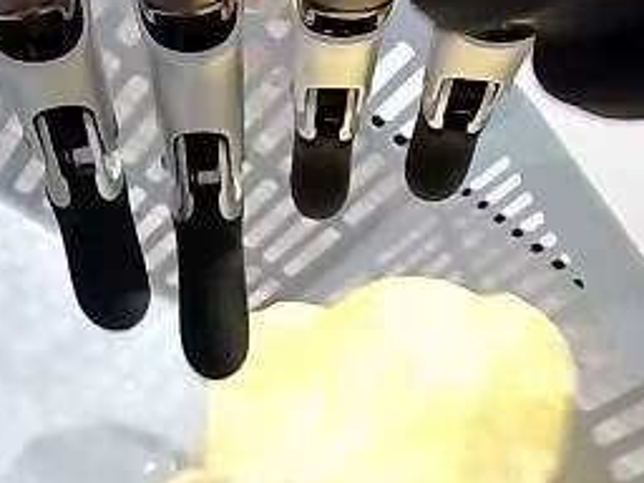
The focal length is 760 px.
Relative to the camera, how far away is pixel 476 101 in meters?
0.157

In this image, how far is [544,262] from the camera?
290mm

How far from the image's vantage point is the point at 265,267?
1.238 feet

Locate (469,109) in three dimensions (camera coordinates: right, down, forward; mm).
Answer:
(28, -25, 158)

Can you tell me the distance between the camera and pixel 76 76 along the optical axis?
131 millimetres

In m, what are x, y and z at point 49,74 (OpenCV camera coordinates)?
(-0.043, -0.025, 0.124)

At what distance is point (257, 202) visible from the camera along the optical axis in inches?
14.50

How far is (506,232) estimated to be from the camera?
30.9 cm

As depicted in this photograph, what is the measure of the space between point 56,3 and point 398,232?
248 millimetres

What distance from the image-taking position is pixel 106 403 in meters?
0.322

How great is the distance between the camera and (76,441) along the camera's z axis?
0.299 m

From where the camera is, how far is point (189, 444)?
332 millimetres

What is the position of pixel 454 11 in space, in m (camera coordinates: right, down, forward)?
(0.014, -0.023, 0.087)
